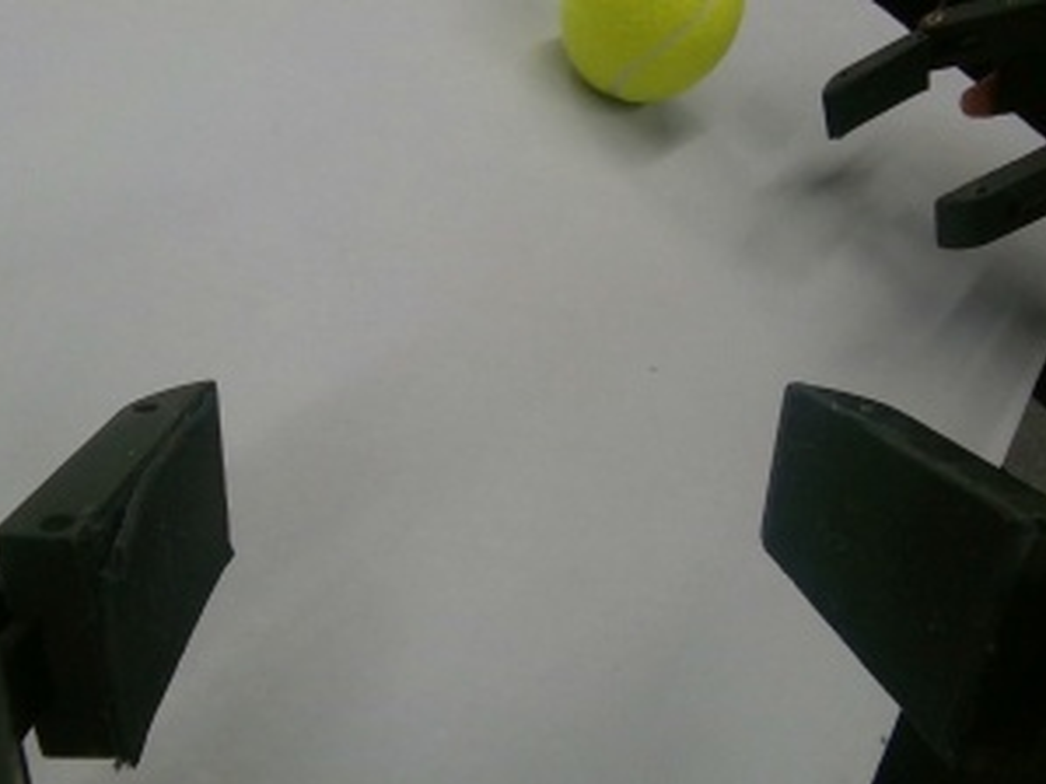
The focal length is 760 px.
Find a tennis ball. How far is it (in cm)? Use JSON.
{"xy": [645, 43], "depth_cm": 26.7}
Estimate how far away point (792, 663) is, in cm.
20.5
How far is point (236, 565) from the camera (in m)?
0.169
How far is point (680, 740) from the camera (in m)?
0.184
